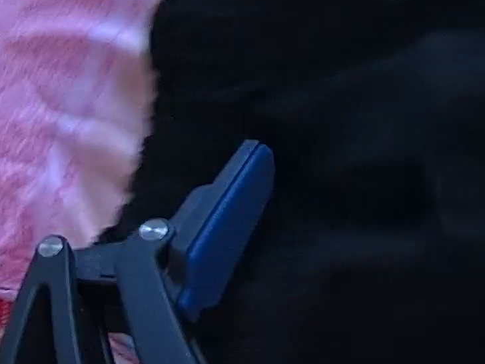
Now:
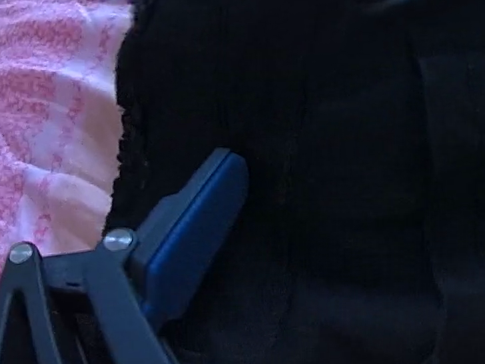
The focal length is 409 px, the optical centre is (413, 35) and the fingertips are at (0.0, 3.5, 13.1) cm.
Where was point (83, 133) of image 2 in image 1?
[114, 89]
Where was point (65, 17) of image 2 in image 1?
out of view
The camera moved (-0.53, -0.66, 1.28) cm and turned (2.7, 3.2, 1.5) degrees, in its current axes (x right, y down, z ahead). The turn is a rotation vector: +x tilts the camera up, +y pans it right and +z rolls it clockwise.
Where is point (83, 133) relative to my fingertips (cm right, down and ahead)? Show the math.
Same point in image 1: (114, 89)
Lens distortion: too large to triangulate
Depth by eye ~ 12.8 cm
Right of the camera ~ -14.0 cm
Down from the camera ~ 4.2 cm
Offset = (right, down, depth) - fingertips = (-14.0, 4.2, 12.8) - (0.0, 3.5, 13.1) = (-14.0, 0.7, -0.3) cm
Would the fingertips close on that exact spot? no
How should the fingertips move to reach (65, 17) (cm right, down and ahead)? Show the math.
Same point in image 1: out of view, so can't triangulate
Depth by eye ~ 16.6 cm
Right of the camera ~ -19.4 cm
Down from the camera ~ -1.0 cm
Offset = (right, down, depth) - fingertips = (-19.4, -1.0, 16.6) - (0.0, 3.5, 13.1) = (-19.4, -4.5, 3.5) cm
Would the fingertips close on that exact spot? no
